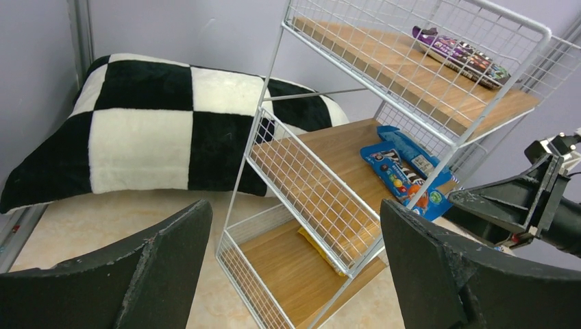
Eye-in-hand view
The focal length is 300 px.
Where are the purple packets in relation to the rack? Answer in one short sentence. The purple packets are on the top level of the rack.
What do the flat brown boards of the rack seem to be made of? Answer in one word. Wood
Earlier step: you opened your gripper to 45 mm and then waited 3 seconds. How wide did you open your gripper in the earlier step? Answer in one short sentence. I opened my gripper to 45 mm.
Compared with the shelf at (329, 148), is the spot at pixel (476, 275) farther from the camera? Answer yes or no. no
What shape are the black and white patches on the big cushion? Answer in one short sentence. The patches are roughly square.
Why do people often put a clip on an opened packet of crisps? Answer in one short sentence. A clip keeps air and moisture out so the crisps stay crunchy.
